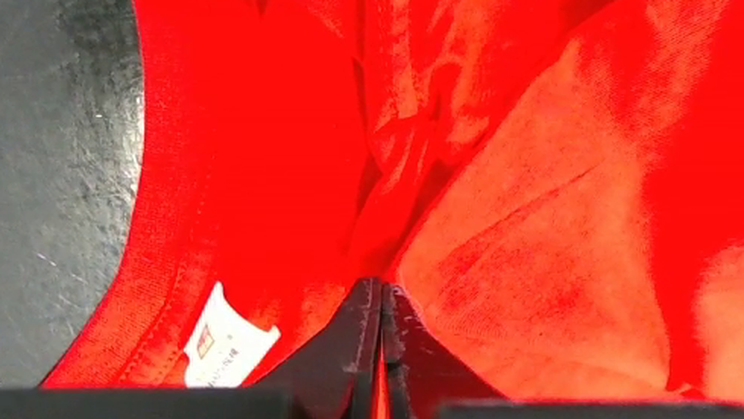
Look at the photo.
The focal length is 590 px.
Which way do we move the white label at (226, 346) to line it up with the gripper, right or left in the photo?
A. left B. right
B
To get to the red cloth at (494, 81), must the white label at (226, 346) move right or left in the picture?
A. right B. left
A
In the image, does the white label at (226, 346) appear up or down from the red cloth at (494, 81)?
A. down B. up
A
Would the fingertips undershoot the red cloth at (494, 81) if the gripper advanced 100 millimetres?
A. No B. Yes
A
